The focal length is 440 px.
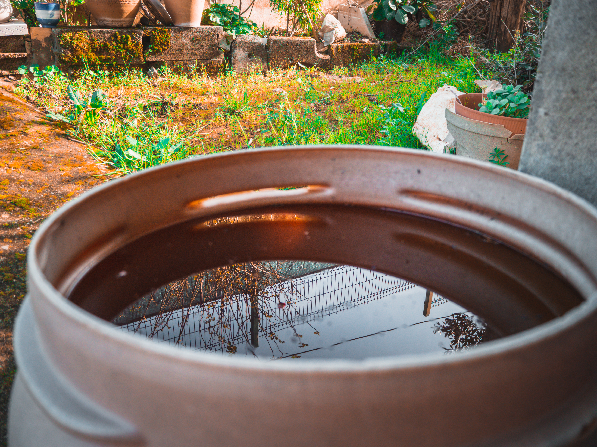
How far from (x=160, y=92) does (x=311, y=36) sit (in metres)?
2.61

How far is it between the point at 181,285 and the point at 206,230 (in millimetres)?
164

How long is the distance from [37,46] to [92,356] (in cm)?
451

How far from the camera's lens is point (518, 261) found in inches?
35.2

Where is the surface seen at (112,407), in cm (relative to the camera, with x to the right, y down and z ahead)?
(-19, 19, 46)

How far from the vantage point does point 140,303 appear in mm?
803

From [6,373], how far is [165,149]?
1.71m

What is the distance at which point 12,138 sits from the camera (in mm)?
2277

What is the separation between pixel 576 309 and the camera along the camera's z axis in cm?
50

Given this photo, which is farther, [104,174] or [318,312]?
[104,174]

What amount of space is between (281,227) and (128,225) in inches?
13.1

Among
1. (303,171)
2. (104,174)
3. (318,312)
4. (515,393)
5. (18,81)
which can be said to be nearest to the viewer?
(515,393)

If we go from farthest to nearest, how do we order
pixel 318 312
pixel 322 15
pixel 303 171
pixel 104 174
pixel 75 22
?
pixel 322 15, pixel 75 22, pixel 104 174, pixel 303 171, pixel 318 312

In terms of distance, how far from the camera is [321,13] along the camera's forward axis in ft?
19.4

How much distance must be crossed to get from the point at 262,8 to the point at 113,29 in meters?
2.28

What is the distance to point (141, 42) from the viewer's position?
431cm

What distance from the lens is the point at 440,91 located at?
294cm

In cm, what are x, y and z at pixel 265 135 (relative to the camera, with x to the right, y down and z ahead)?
(-23, -61, 306)

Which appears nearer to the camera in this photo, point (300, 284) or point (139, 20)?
point (300, 284)

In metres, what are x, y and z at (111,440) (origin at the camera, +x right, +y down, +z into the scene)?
(-0.19, 0.22, 0.46)

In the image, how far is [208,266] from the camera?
0.90 meters

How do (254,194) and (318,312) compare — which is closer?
(318,312)

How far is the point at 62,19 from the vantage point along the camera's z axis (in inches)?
171
